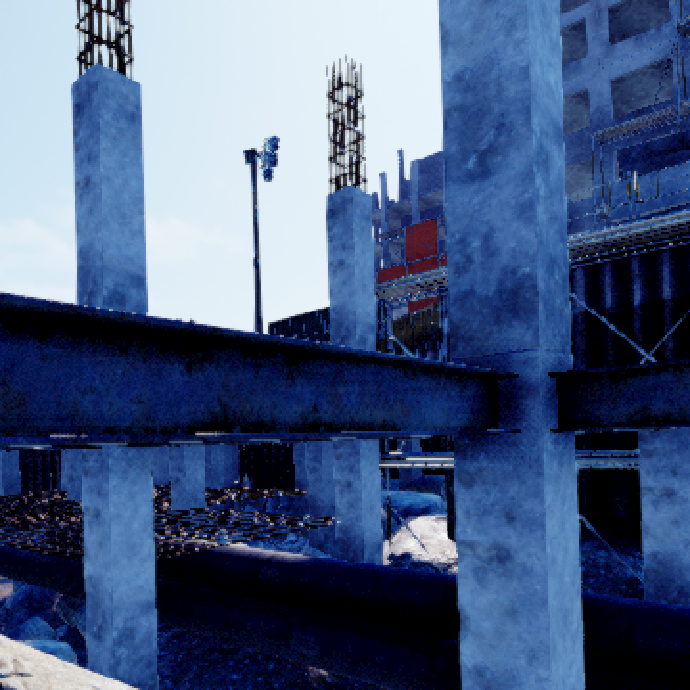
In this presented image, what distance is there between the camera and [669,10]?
120 ft

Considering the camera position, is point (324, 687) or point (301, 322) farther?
point (301, 322)

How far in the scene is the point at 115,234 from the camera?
7.40 m

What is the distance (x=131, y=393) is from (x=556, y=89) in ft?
12.9

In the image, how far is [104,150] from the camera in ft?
24.5

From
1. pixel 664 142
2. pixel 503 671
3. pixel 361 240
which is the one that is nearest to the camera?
pixel 503 671

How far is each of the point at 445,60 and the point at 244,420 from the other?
11.1 feet

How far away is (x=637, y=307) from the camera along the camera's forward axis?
1267cm

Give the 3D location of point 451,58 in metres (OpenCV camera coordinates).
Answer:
(0.69, -1.90, 4.62)

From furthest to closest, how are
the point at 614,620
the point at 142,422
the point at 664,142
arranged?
the point at 664,142 > the point at 614,620 > the point at 142,422

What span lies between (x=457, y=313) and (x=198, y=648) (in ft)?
28.1

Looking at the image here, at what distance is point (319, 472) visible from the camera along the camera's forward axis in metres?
17.6

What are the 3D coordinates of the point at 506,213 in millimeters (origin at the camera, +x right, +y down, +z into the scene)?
(1011, -797, 4227)

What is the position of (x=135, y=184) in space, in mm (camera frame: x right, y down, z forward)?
(-2627, -1914, 7740)

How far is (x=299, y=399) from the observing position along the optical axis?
254cm

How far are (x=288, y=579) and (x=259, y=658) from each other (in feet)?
7.81

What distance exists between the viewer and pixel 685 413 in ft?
12.2

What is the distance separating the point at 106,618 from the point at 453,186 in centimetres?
592

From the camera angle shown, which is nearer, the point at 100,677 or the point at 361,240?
the point at 100,677

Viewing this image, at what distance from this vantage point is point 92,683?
297 centimetres

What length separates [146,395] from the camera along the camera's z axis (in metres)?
1.94

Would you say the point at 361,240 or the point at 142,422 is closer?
the point at 142,422

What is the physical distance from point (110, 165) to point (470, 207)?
494 centimetres
